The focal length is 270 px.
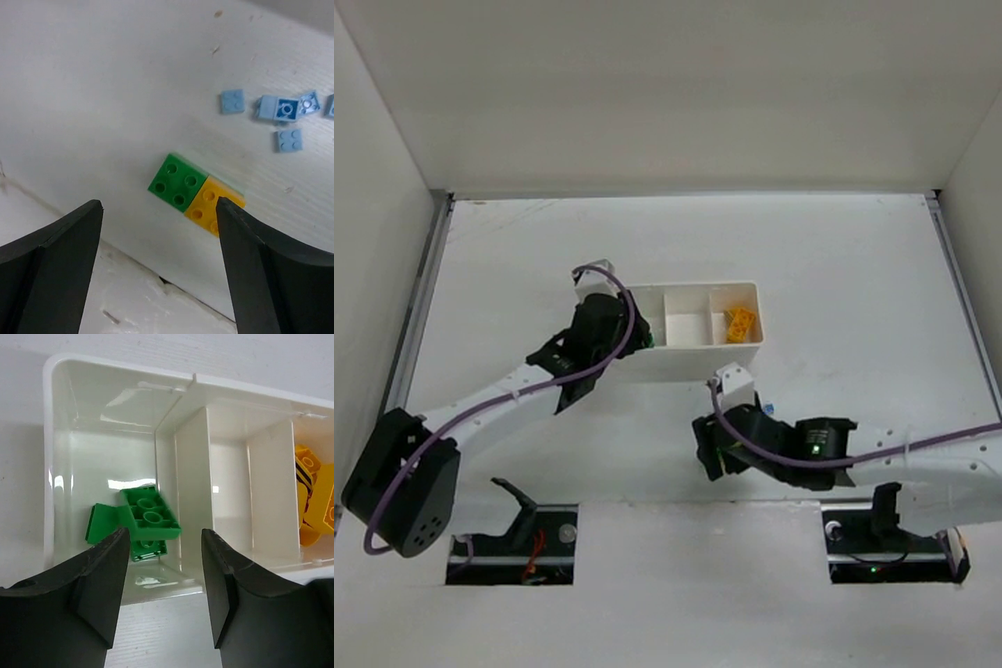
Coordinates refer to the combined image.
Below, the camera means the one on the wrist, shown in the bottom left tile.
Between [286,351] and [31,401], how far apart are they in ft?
1.004

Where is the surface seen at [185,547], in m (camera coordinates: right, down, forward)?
(0.017, 0.043, 0.250)

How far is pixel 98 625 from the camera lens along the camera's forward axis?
93 millimetres

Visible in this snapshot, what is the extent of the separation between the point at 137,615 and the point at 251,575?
18.9 cm

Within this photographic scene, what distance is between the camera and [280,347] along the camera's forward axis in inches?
13.25

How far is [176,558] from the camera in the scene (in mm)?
260

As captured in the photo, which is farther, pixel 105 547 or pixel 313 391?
pixel 313 391

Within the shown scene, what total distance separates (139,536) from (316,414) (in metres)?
0.189

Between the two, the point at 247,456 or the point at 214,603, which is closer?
the point at 214,603

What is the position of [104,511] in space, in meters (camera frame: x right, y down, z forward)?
(-0.049, 0.008, 0.216)

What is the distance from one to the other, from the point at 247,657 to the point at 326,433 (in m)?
0.280

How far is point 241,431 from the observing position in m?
0.266

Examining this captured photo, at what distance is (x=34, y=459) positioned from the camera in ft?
0.747

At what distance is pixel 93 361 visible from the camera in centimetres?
15.8

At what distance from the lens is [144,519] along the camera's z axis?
0.208 metres

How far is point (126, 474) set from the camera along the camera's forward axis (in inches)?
9.86
